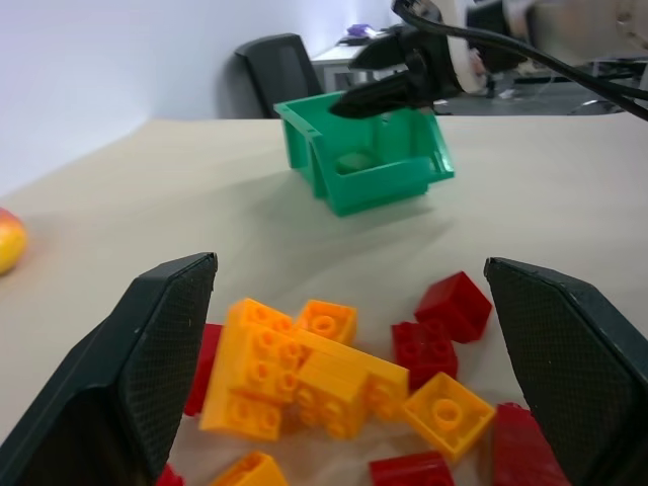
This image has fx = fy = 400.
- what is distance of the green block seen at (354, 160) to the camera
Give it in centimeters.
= 48.2
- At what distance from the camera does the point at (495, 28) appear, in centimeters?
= 27.4
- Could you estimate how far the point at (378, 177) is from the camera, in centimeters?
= 36.5
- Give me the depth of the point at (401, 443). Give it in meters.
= 0.186
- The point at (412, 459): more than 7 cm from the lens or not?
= yes
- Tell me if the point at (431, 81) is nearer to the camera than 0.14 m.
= no
